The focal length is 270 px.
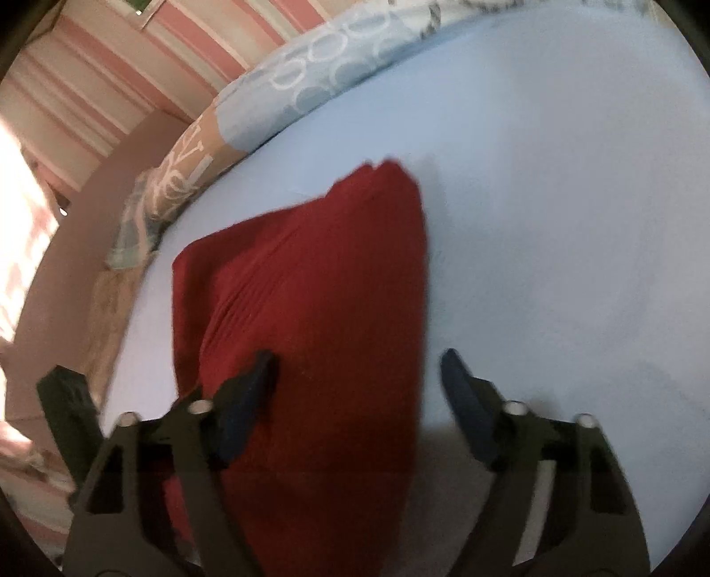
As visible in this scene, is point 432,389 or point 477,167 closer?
point 432,389

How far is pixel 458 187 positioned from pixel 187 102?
1.894 metres

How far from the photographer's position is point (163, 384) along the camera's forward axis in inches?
13.09

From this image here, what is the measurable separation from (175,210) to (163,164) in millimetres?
190

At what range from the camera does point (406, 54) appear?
38.3 centimetres

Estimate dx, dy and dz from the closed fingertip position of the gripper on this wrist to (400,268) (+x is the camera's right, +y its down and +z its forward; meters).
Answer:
(0.023, -0.045, 0.018)

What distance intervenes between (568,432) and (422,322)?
102 millimetres

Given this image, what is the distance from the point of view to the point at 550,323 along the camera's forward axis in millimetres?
115

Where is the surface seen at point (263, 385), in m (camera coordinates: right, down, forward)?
(-0.038, 0.042, 0.103)

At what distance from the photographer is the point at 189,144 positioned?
0.612 m

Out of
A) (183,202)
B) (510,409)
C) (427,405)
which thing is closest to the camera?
(510,409)

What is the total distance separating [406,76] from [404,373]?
1.464 ft

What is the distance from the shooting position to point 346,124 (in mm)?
363

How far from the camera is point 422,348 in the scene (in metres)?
0.146

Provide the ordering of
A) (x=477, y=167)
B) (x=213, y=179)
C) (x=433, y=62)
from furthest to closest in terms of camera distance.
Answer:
(x=213, y=179) > (x=433, y=62) > (x=477, y=167)

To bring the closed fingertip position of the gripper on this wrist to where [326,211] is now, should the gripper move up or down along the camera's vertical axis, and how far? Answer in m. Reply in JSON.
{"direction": "up", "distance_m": 0.080}

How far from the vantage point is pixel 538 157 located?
15.8 centimetres

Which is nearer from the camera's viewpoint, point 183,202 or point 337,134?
point 337,134

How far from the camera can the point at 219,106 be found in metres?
0.552

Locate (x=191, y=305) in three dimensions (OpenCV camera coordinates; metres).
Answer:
(-0.131, 0.017, 0.189)

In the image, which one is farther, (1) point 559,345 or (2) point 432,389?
(2) point 432,389

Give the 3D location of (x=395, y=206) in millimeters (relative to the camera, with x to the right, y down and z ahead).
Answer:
(24, -47, 162)

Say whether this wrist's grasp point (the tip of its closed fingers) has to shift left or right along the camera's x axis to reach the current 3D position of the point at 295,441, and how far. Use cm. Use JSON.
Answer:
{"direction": "left", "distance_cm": 2.6}

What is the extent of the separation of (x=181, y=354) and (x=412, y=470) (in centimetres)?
18.7

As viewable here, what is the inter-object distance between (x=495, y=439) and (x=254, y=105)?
685 millimetres

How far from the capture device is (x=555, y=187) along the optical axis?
0.463ft

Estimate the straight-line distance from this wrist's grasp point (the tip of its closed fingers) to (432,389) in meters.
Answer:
0.046
